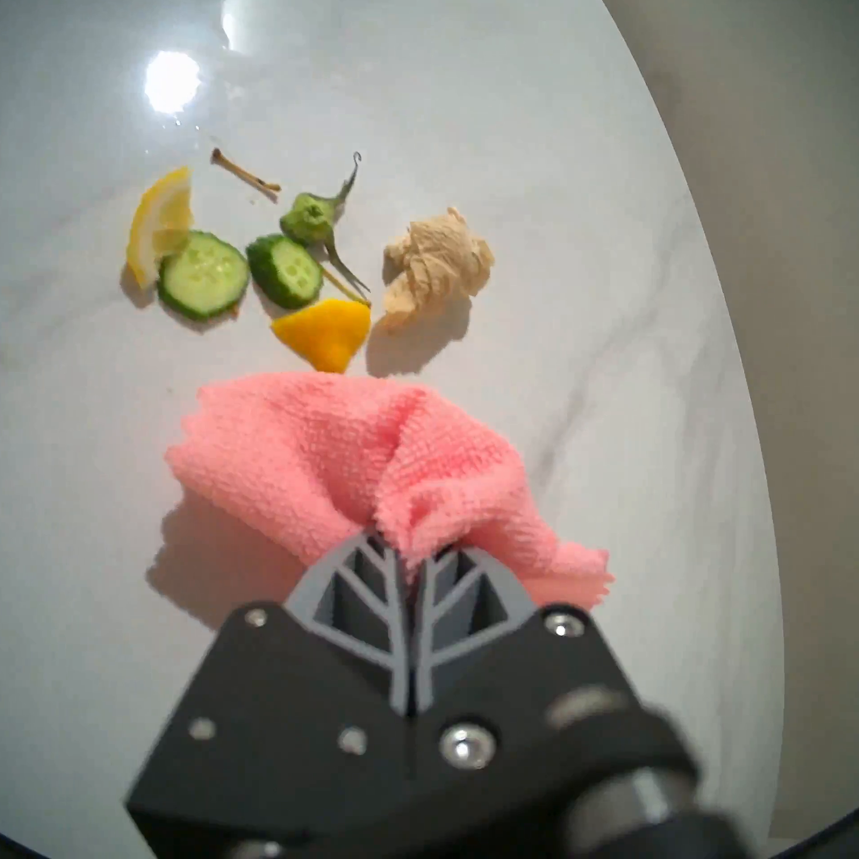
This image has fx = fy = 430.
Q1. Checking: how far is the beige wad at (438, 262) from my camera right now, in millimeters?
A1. 173 millimeters

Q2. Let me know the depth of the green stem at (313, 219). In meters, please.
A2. 0.161 meters

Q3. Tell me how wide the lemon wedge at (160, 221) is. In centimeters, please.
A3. 1.7 centimeters

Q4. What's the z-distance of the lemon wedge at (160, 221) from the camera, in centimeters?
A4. 12.0 centimeters

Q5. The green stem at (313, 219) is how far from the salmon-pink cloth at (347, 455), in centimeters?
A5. 9.8 centimeters

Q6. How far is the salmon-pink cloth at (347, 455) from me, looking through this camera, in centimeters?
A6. 11.6 centimeters

